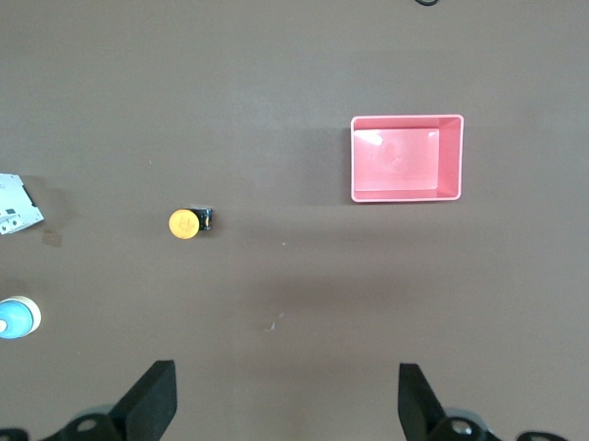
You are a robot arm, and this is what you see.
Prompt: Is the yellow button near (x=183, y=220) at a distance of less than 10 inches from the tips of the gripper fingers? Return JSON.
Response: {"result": false}

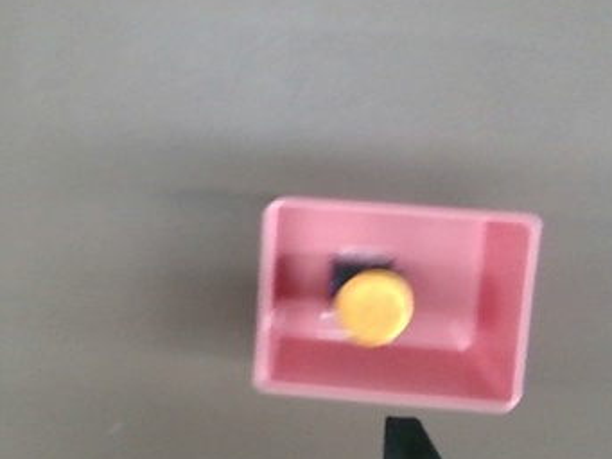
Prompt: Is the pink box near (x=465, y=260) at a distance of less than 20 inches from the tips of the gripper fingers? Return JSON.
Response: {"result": true}

